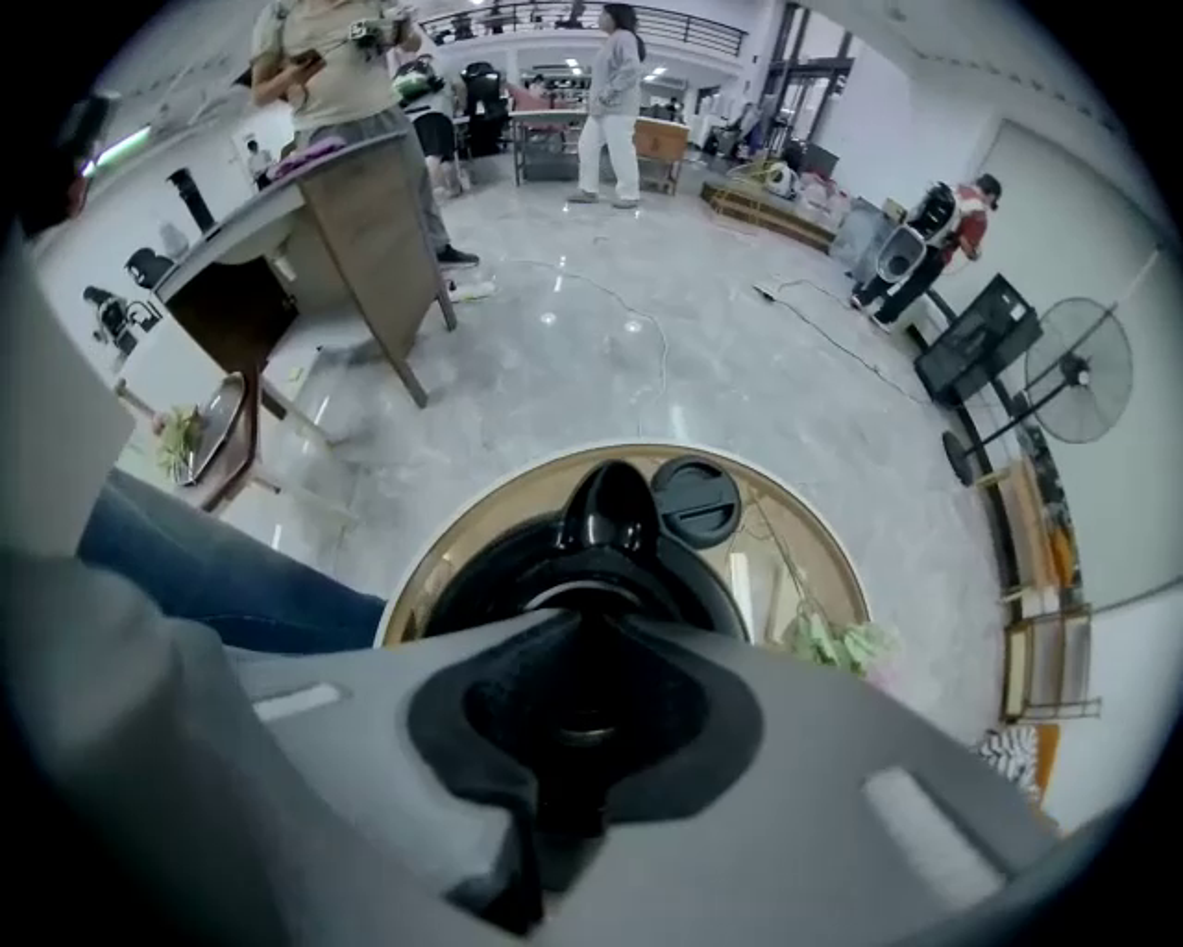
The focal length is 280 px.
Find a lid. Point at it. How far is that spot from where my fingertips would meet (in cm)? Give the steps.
Where the fingertips would meet: pixel (576, 601), depth ≈ 10.7 cm
Lid: pixel (695, 498), depth ≈ 23.8 cm
Forward = object depth - fingertip depth = 23.8 - 10.7 = 13.1 cm
Right of the fingertips ≈ 9.9 cm
Down from the fingertips ≈ -2.8 cm
Straight-line distance = √(forward² + right² + down²) = √(13.1² + 9.9² + (-2.8)²) = 16.7 cm
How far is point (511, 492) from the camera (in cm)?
30.0
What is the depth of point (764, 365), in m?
1.082
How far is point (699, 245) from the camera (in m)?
1.571
